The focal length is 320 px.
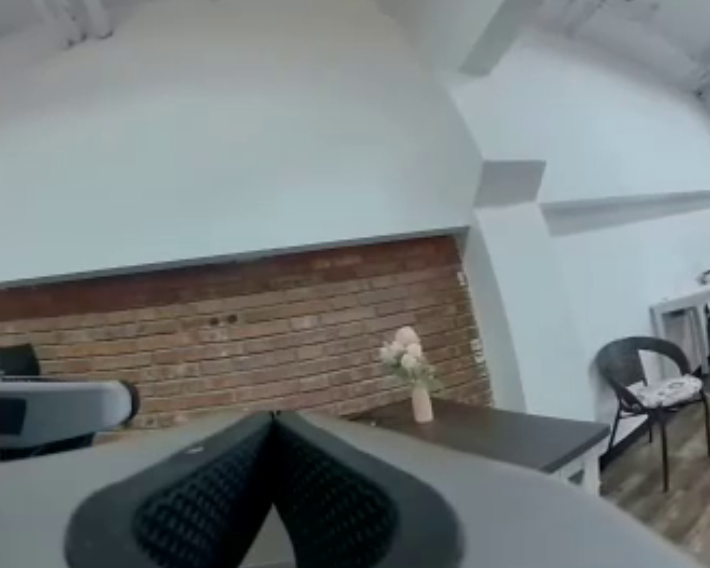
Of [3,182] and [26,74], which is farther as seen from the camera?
[26,74]

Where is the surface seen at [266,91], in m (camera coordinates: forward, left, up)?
(1.286, 0.373, 0.873)

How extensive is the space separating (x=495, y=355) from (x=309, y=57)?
1.660m

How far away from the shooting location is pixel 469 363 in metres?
1.471

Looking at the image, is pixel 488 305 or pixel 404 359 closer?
pixel 404 359

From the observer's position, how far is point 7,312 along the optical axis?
88.3cm

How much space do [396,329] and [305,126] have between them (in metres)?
0.953

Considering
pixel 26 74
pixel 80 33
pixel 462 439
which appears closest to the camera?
pixel 462 439

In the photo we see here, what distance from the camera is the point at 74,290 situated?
1.006 m

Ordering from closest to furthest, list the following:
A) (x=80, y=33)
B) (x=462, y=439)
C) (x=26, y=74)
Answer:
1. (x=462, y=439)
2. (x=26, y=74)
3. (x=80, y=33)

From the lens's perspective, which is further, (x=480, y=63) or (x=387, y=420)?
(x=480, y=63)

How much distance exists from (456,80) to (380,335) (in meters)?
1.198

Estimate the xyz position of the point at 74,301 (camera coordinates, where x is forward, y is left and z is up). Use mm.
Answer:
(1000, 1099, -96)

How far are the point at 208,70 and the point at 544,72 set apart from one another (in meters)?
2.210

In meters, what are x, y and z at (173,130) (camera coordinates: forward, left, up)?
(1.120, 0.736, 0.639)

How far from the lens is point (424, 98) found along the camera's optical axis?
1546mm

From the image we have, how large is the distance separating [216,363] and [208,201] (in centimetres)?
62.4

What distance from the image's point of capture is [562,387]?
1357mm

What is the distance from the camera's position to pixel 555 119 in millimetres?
1803

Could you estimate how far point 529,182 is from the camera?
1.439 metres

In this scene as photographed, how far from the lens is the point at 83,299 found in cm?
101.4

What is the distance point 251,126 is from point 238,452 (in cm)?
140.1

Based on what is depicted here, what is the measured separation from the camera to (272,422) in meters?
0.109
